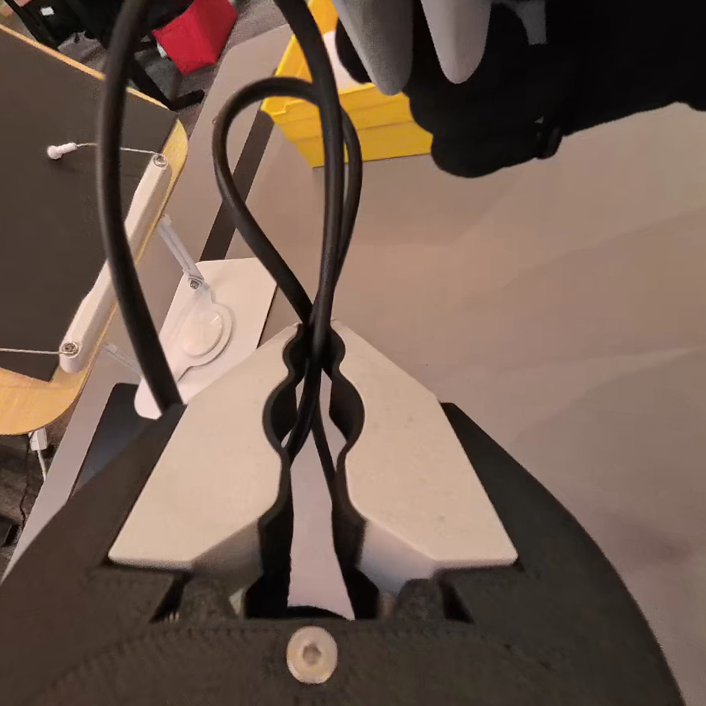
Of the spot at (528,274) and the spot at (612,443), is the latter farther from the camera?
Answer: no
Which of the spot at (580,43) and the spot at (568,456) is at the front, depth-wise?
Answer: the spot at (580,43)
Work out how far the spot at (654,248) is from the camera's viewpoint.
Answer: 36.0 centimeters
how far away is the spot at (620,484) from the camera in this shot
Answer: 30.0 centimeters
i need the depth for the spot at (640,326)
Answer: 33.9 centimeters
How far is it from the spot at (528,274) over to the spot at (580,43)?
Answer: 24.3 centimeters
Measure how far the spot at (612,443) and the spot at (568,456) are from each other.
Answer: 2.9 centimeters
